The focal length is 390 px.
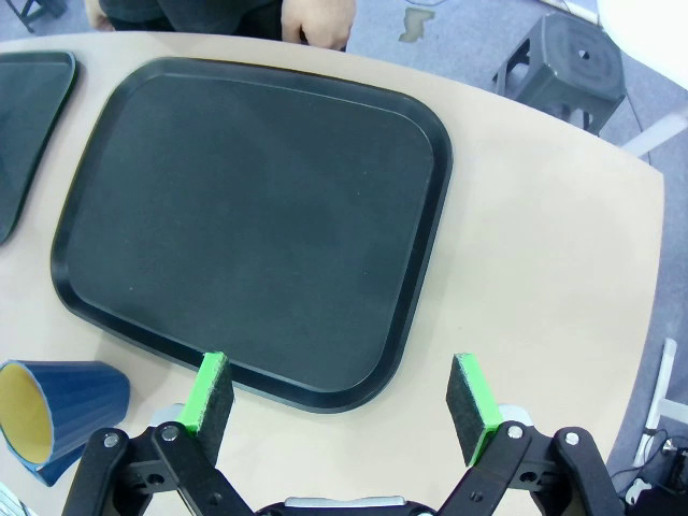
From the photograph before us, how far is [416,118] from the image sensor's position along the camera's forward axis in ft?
1.02

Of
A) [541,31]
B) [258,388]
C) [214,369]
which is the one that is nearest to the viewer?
[214,369]

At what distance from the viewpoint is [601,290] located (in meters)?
0.29

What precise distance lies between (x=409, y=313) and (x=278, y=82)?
0.23 metres

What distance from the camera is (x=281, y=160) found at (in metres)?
0.32

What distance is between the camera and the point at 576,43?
804mm

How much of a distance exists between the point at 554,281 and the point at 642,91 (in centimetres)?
160.2

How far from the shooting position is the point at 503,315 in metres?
0.30

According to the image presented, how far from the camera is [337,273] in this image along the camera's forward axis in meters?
0.30

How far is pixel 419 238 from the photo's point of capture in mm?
300

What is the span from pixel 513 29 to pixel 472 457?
166.9 cm

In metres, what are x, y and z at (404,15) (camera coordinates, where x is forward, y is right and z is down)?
(1.286, 0.234, -0.982)

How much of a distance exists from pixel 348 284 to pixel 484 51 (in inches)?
54.13

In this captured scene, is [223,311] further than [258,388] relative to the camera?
Yes

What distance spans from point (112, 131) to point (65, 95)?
0.10m

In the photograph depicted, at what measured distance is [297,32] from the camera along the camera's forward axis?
15.52 inches

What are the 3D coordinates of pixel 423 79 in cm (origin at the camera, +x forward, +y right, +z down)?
(32.3, 7.1, -17.2)

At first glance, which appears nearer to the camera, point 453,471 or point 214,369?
point 214,369

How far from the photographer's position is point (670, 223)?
3.713 feet

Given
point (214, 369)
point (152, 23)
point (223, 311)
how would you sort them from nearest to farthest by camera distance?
point (214, 369) < point (223, 311) < point (152, 23)

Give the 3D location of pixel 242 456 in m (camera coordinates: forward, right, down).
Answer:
(0.296, -0.087, 0.160)

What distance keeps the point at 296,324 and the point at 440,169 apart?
0.17 m
